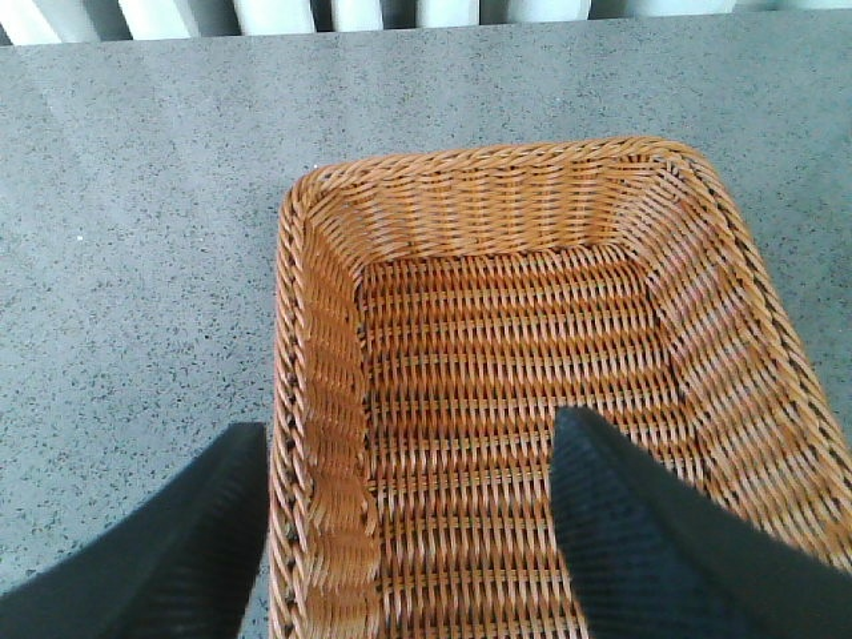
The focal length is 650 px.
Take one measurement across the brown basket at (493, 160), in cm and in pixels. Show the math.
True size: about 25.1 cm
Edges: (274, 388), (820, 388)
Size in pixels = 820 - 274 = 546 px
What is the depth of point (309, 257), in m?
0.353
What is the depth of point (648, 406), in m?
0.352
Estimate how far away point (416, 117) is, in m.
0.492
